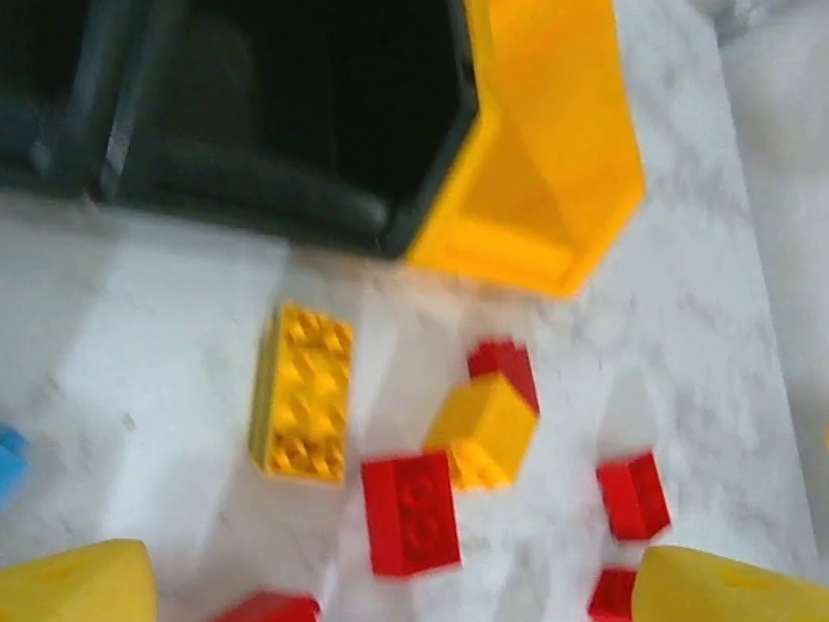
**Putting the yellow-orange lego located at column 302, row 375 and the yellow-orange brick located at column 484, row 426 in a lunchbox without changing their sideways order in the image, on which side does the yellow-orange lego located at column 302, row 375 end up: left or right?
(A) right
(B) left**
B

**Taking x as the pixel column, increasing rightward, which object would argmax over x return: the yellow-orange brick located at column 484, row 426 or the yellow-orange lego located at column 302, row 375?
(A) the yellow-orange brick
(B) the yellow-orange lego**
A

